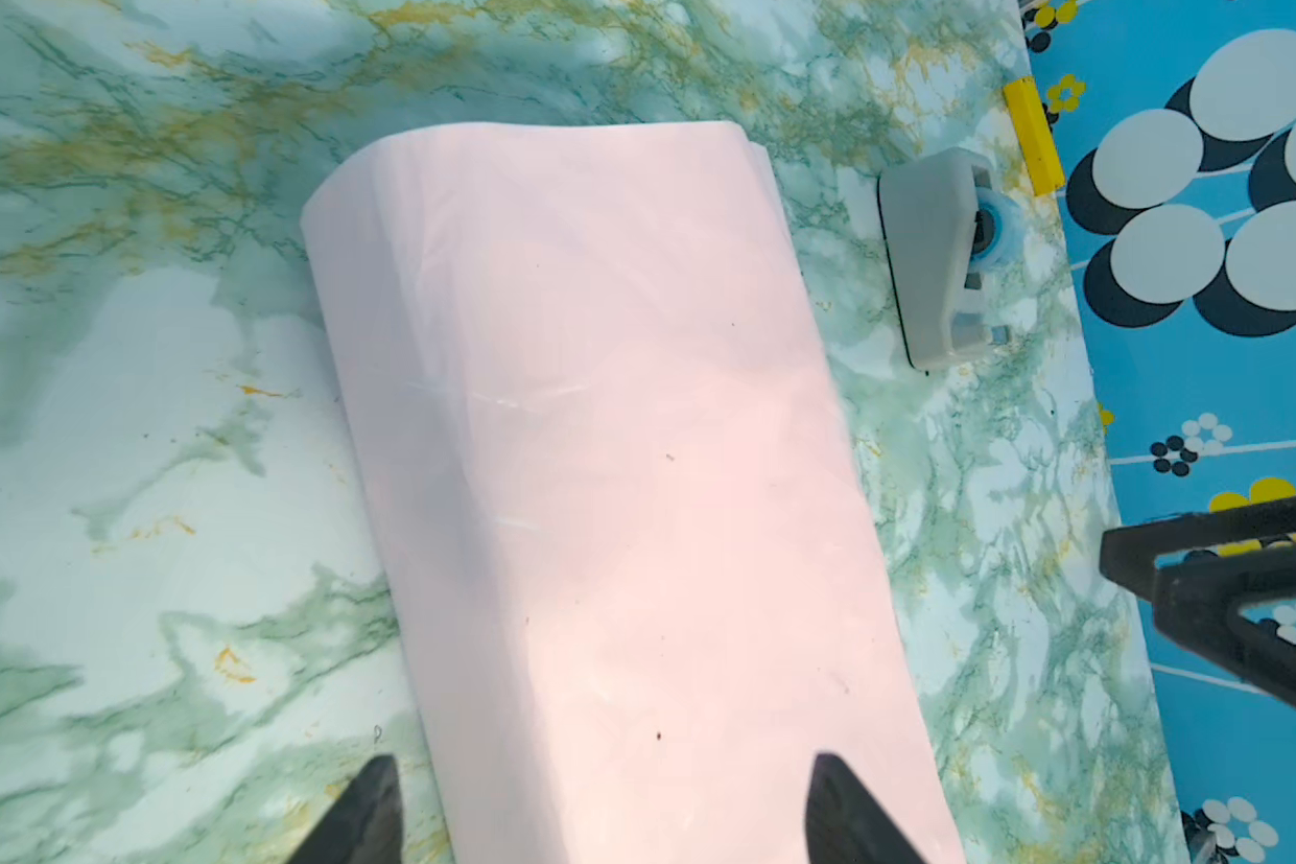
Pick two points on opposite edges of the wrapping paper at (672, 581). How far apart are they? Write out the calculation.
True span ≈ 16.0 cm
Edges: (405, 648), (875, 531)
Apparent span = sqrt((875 - 405)^2 + (648 - 531)^2) = 484 px
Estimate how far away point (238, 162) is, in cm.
21.7
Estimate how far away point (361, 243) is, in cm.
18.3
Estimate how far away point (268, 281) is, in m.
0.22
